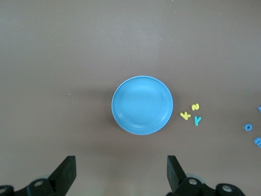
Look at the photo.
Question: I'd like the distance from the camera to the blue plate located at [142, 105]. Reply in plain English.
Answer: About 53.1 centimeters from the camera.

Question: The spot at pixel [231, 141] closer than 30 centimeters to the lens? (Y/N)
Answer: N.

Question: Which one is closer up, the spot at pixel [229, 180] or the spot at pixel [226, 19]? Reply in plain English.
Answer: The spot at pixel [226, 19] is the nearer one.

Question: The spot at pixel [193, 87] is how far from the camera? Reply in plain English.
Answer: Roughly 52.2 centimeters.

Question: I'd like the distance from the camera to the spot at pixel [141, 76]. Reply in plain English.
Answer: Roughly 49.5 centimeters.

